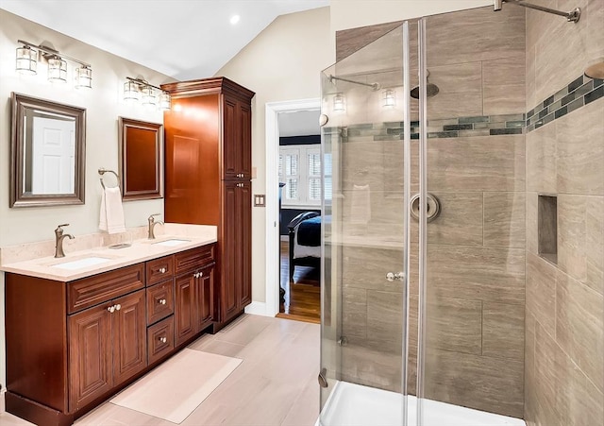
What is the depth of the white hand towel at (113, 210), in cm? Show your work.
Edges: (110, 187), (112, 234)
Physical size ≈ 36.1 cm
Size in the image = sqrt((112 - 110)^2 + (234 - 187)^2) = 47 px
Focal length ≈ 350 px
Depth = focal length * physical size / size in the image = 350 * 36.1 / 47 = 268.8 cm
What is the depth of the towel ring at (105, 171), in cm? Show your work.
Edges: (97, 169), (119, 182)
Physical size ≈ 19.4 cm
Size in the image = sqrt((119 - 97)^2 + (182 - 169)^2) = 26 px
Depth = focal length * physical size / size in the image = 350 * 19.4 / 26 = 261.2 cm
